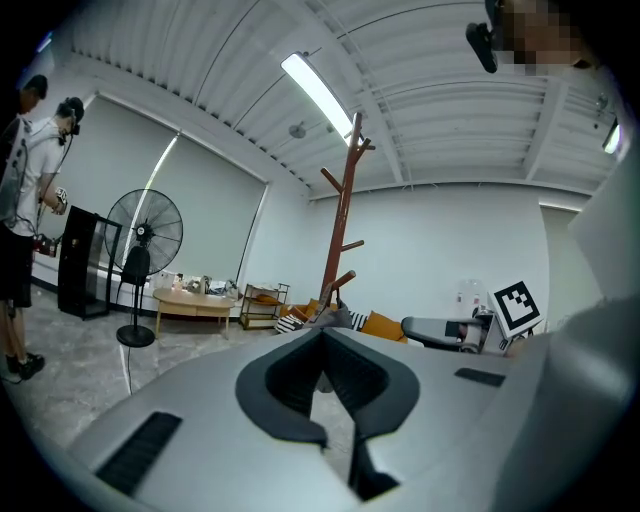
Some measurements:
Tell me the distance from the camera to point column 408, row 212. Measure in feet. No need to be exact. -> Close to 7 ft.
Looking at this photo, what's the depth of point column 418, row 273 (feet)? No need to be exact. -> 6 ft, roughly.
Please estimate how far point column 418, row 273 lies from the stand @ column 340, row 231. Measure in feet. No need to be exact. -> Straight line: 6 ft.
What is the distance between the camera and point column 215, row 292 (feet)? No need to be exact. -> That's 6 ft.
